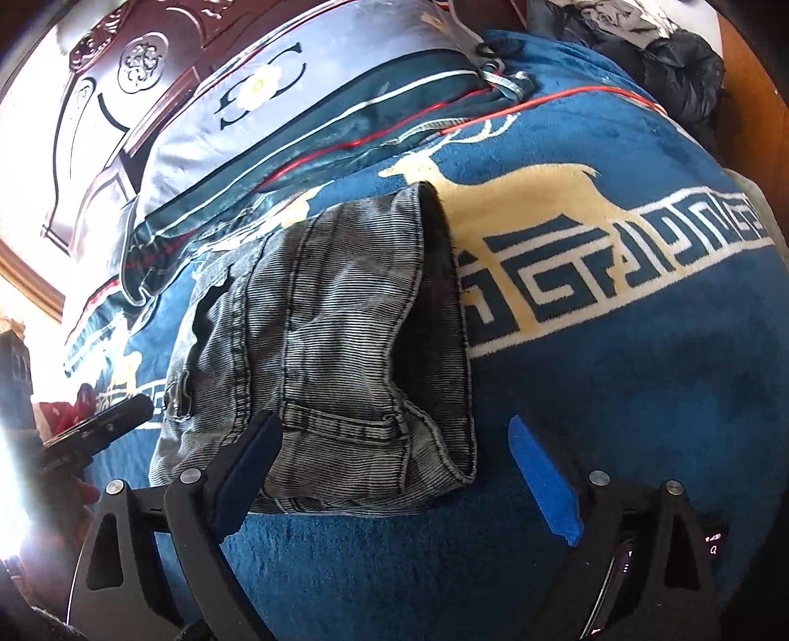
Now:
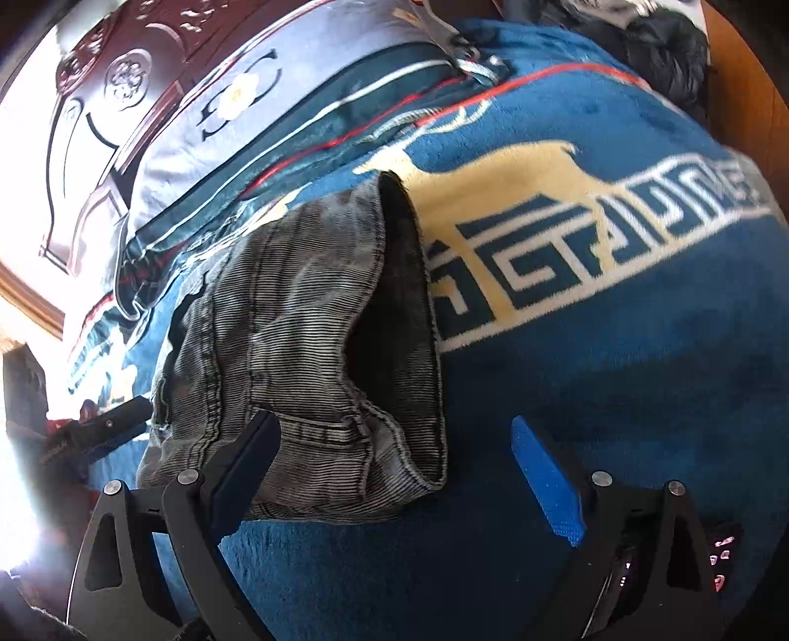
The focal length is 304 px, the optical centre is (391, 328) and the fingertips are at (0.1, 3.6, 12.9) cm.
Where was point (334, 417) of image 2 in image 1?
[374, 416]
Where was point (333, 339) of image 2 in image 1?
[380, 343]
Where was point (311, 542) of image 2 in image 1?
[336, 534]
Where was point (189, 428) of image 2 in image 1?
[213, 422]
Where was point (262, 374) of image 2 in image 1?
[298, 371]
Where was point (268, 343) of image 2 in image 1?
[306, 341]
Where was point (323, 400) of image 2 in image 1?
[363, 399]
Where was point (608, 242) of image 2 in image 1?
[622, 266]
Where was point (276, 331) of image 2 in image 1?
[316, 331]
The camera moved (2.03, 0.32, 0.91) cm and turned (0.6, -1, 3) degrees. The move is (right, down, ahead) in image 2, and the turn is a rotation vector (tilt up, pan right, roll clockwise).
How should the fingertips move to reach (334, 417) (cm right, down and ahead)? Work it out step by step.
Match in image 1: (374, 416)
Lens distortion: small
Without the rotation = (374, 416) rotated by (-0.6, 1, -3) degrees = (384, 420)
Parallax in x = 384 - 334 = 50 px
Pixels from centre = 384 - 391 = -7 px
Depth = (focal length * move right - pixels from centre * move ahead) / parallax = (304 * 2.03 - (-7) * 0.91) / 50 = (617.12 - (-6.37)) / 50 = 623.49 / 50 = 12.5 cm
Right of the camera: about -2.5 cm
Down from the camera: about 3.8 cm
From the fingertips = (right, down, depth) - fingertips = (-2.5, 3.8, 12.5) - (0.1, 3.6, 12.9) = (-2.6, 0.2, -0.4) cm
Between the fingers? maybe
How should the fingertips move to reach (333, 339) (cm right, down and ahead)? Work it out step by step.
Match in image 1: (380, 343)
Lens distortion: small
Without the rotation = (380, 343) rotated by (-0.6, 1, -3) degrees = (386, 347)
Parallax in x = 386 - 333 = 53 px
Pixels from centre = 386 - 391 = -5 px
Depth = (focal length * move right - pixels from centre * move ahead) / parallax = (304 * 2.03 - (-5) * 0.91) / 53 = (617.12 - (-4.55)) / 53 = 621.67 / 53 = 11.7 cm
Right of the camera = (x - centre x) * depth / focal length = (333 - 391) * 11.7 / 304 = -2.2 cm
Down from the camera = (y - centre y) * depth / focal length = (339 - 328) * 11.7 / 304 = 0.4 cm
From the fingertips = (right, down, depth) - fingertips = (-2.2, 0.4, 11.7) - (0.1, 3.6, 12.9) = (-2.3, -3.2, -1.2) cm
Between the fingers? no
